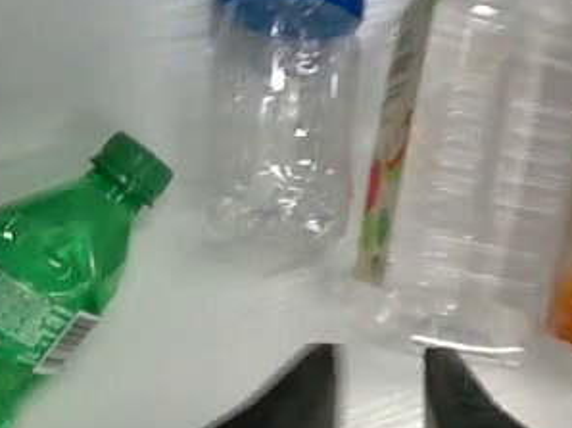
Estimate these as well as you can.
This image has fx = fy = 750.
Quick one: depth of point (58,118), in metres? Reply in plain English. From the lens, point (58,118) is about 0.361 m away.
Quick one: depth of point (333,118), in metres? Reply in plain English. From the lens, point (333,118) is about 0.372 m away.
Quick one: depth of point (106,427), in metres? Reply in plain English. From the lens, point (106,427) is about 0.366 m away.
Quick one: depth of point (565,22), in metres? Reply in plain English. From the lens, point (565,22) is about 0.318 m away.
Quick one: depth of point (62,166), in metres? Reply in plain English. From the lens, point (62,166) is about 0.362 m away.
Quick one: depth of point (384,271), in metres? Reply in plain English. From the lens, point (384,271) is about 0.314 m away.
